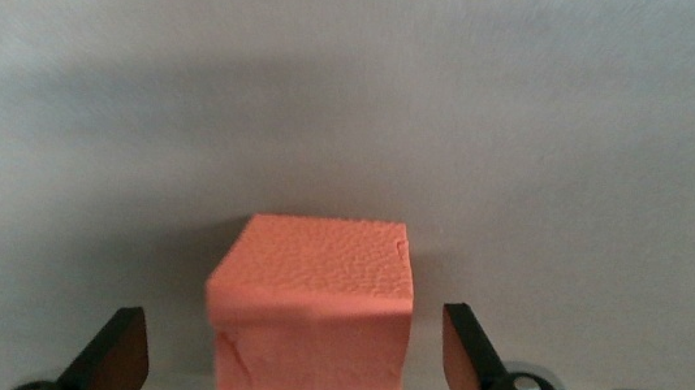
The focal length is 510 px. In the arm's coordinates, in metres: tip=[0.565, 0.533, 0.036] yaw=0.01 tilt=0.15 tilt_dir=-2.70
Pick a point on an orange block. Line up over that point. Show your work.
Orange block: pixel (310, 329)
Going straight down, the gripper lands at: (295, 312)
Error right in the picture ≈ 0.008 m
Error up in the picture ≈ 0.008 m (as if seen from straight overhead; perspective puts the point's pixel below the landing spot)
Picture right, in the arm's axes = (cos(yaw), sin(yaw)) = (cos(0.01), sin(0.01)) = (1.000, 0.010)
Picture up, in the arm's axes = (-sin(yaw), cos(yaw)) = (-0.010, 1.000)
Move = error right * picture right + error up * picture up = 0.008 * (1.000, 0.010) + 0.008 * (-0.010, 1.000) = (0.008, 0.008) m
Goal = tip + move = (0.565, 0.533) + (0.008, 0.008) = (0.573, 0.541) m
Length of the move = sqrt(0.008^2 + 0.008^2) = 0.011 m
Lined up already (within 0.02 m)? 0.011 < 0.02, so yes
